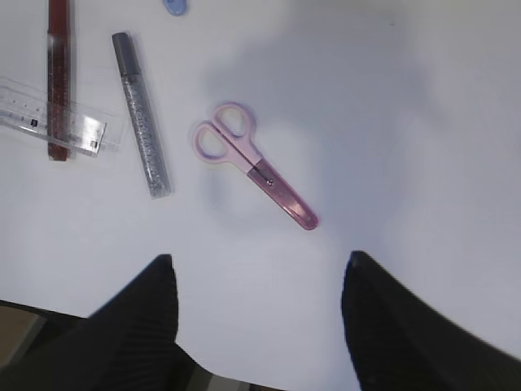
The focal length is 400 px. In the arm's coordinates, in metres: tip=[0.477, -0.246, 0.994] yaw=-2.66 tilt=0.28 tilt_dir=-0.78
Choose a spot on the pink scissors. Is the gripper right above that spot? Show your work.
Pink scissors: pixel (253, 164)
Where the gripper would land: (274, 172)
Error right in the image ≈ -0.017 m
Error up in the image ≈ 0.006 m
Image right, in the arm's axes = (cos(yaw), sin(yaw)) = (cos(-2.66), sin(-2.66)) = (-0.886, -0.463)
Image up, in the arm's axes = (-sin(yaw), cos(yaw)) = (0.463, -0.886)
Move = error right × image right + error up × image up = -0.017 × (-0.886, -0.463) + 0.006 × (0.463, -0.886) = (0.018, 0.003) m
Goal = tip + move = (0.477, -0.246) + (0.018, 0.003) = (0.495, -0.243) m
Length of the move = √(0.018² + 0.003²) = 0.018 m
Lined up (within 0.02 m)? 0.018 < 0.02, so yes
